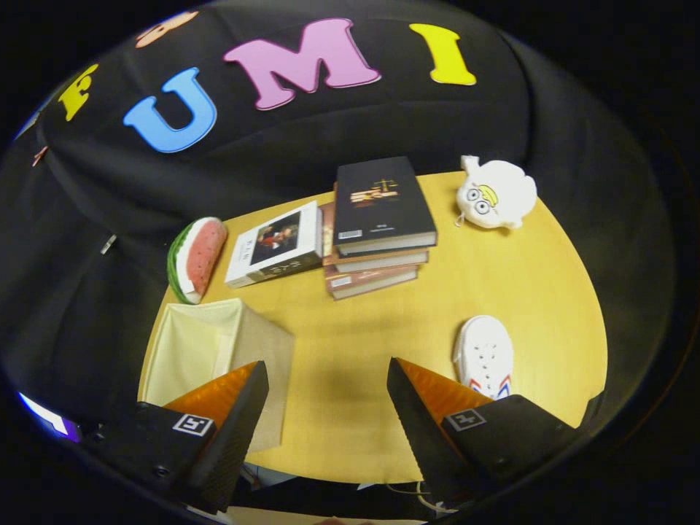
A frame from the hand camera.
Input: is the camera less than 31 centimetres away from the spot at 286,305
Yes or no?
Output: no
Input: is the camera less than 190 centimetres away from the spot at 204,215
Yes or no?
Output: yes
Input: is the camera less than 100 centimetres away from the spot at 202,139
Yes or no?
Output: yes
Input: is the camera less than 73 centimetres away from the spot at 514,225
Yes or no?
Output: yes
Input: is the camera less than 130 centimetres away from the spot at 134,322
Yes or no?
Output: yes
Input: is the camera less than 100 centimetres away from the spot at 292,310
Yes or no?
Output: yes
Input: Estimate how far from the lens the spot at 307,232 is. Give it in cm. A rough figure will do. Write numbers in words.
Output: forty-nine centimetres
